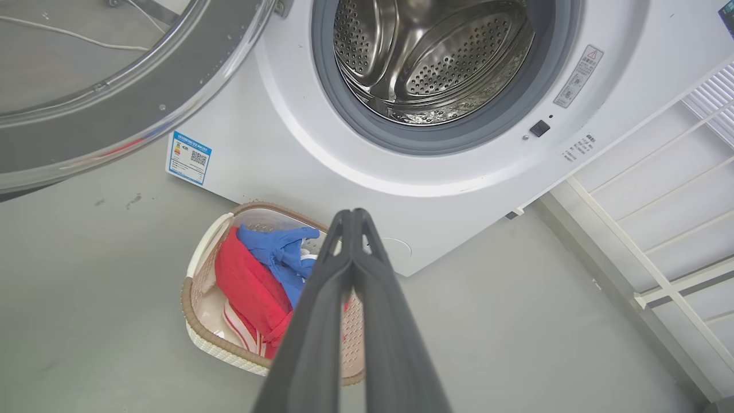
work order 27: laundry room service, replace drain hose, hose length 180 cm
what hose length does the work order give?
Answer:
the work order gives a hose length of 180 cm.
how much deeper in the frame is the surface at (588, 214) than the surface at (310, 221)
Measure in cm. Tell me briefly.
Answer:
Around 120.4 cm, I think.
Judging from the image, how far is the spot at (642, 296) from the surface at (588, 214)? Measure in cm. Tell me briefly.
Answer:
~54.9 cm
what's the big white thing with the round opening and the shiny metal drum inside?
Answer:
a front-loading washing machine
Out of the surface at (571, 116) and the spot at (642, 296), which is closer in? Tell me briefly.
Answer:
The surface at (571, 116) is nearer.
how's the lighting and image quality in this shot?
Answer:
it's bright and a bit washed out, but most things are clear enough to make out.
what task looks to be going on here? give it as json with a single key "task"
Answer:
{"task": "loading or unloading laundry"}
